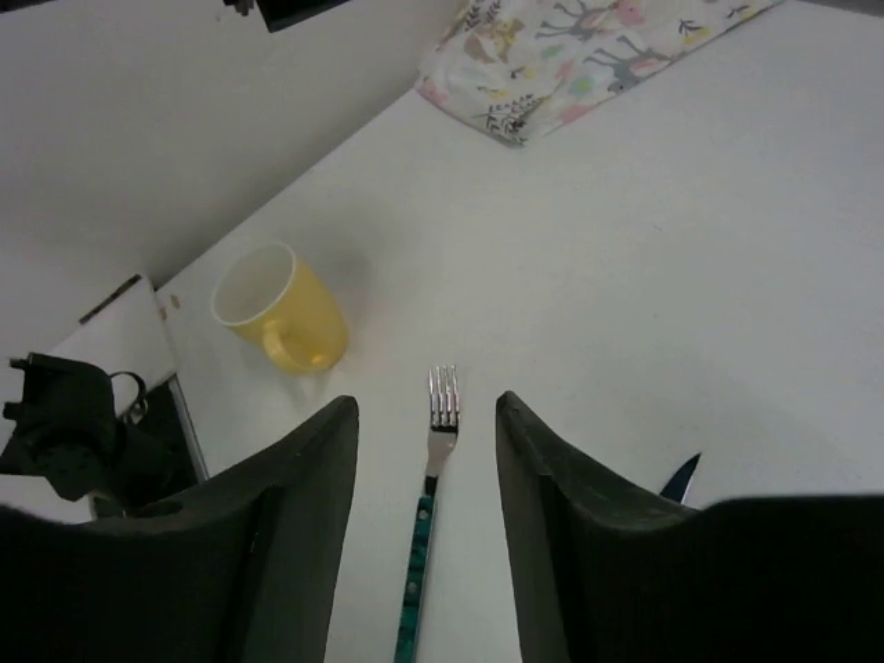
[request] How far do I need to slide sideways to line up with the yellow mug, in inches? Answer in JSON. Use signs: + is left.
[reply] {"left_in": 4.3}
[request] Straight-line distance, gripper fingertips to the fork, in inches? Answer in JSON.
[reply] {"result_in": 11.1}
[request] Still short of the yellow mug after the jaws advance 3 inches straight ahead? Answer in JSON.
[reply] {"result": true}
